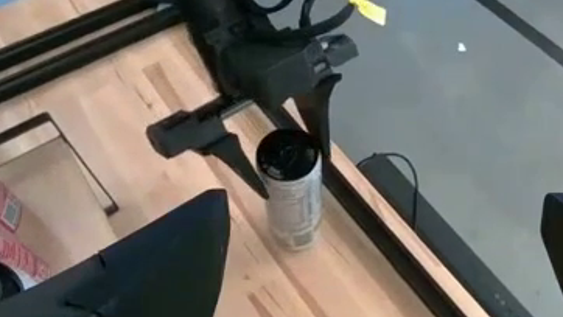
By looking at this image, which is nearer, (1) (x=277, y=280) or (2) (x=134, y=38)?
(1) (x=277, y=280)

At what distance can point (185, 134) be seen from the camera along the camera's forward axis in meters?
0.380

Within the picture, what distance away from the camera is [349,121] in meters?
1.684

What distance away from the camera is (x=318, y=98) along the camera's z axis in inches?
16.69

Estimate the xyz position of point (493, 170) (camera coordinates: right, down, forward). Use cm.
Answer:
(68.0, 3.9, 154.2)

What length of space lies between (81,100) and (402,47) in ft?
4.577

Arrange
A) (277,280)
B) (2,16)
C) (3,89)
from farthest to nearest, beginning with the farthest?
(2,16) > (3,89) > (277,280)

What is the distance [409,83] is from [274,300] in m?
1.367

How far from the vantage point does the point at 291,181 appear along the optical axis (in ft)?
1.405

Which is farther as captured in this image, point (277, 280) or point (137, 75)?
point (137, 75)

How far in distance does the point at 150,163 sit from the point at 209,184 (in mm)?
79

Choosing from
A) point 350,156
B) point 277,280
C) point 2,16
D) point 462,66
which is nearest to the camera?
point 277,280

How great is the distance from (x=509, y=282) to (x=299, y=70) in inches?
49.27

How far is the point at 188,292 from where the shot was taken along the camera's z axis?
0.284 ft

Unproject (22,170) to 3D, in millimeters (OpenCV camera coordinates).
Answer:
(-216, 9, 459)

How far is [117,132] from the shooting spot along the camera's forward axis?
659 millimetres

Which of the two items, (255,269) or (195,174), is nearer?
(255,269)

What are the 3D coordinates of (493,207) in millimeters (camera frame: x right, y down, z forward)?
(649, 151, 1477)

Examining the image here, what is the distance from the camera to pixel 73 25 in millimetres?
750

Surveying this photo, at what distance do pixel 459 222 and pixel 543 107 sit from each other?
0.565 metres

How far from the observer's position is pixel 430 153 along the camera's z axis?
1592 mm

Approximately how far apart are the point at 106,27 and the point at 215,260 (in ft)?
2.418

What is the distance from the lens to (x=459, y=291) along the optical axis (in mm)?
512
